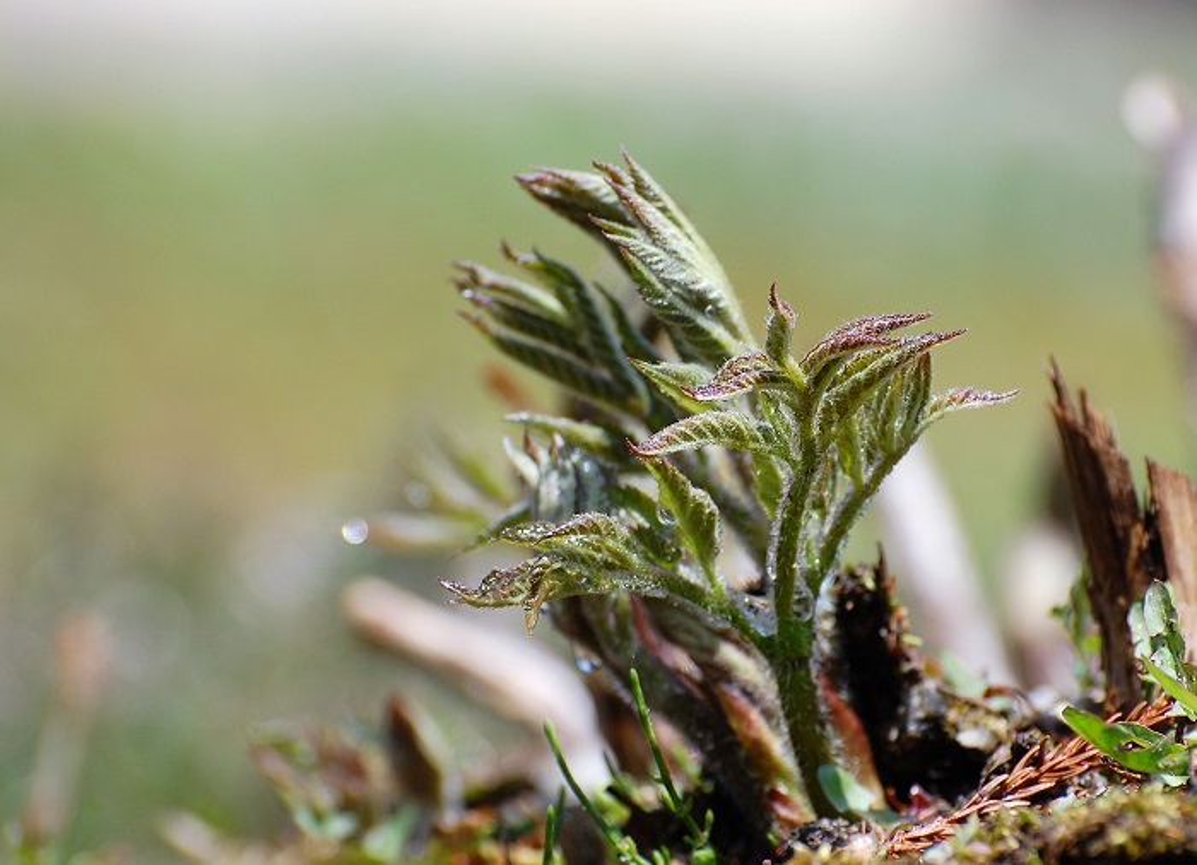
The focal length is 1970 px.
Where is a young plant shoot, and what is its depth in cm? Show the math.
Pixel: (696, 481)
Edge pixels: (609, 168), (794, 824)
Apparent size = √((794 - 609)² + (824 - 168)²) = 682 px
True size ≈ 8.1 cm
Depth = focal length × true size / apparent size = 1970 × 8.1 / 682 = 23.4 cm
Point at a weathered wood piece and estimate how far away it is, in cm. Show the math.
Pixel: (1105, 535)
Edge pixels: (1054, 364), (1132, 706)
Apparent size = √((1132 - 1054)² + (706 - 364)²) = 351 px
True size ≈ 4.4 cm
Depth = focal length × true size / apparent size = 1970 × 4.4 / 351 = 24.7 cm
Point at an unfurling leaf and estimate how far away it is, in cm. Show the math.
Pixel: (708, 436)
Edge pixels: (628, 445), (777, 441)
Apparent size = √((777 - 628)² + (445 - 441)²) = 149 px
True size ≈ 1.6 cm
Depth = focal length × true size / apparent size = 1970 × 1.6 / 149 = 21.2 cm
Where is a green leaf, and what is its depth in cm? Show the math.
Pixel: (568, 566)
Edge pixels: (442, 585), (648, 551)
Apparent size = √((648 - 442)² + (585 - 551)²) = 209 px
True size ≈ 2.3 cm
Depth = focal length × true size / apparent size = 1970 × 2.3 / 209 = 21.7 cm
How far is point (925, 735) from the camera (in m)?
0.24
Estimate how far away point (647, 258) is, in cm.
22.9
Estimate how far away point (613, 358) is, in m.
0.25
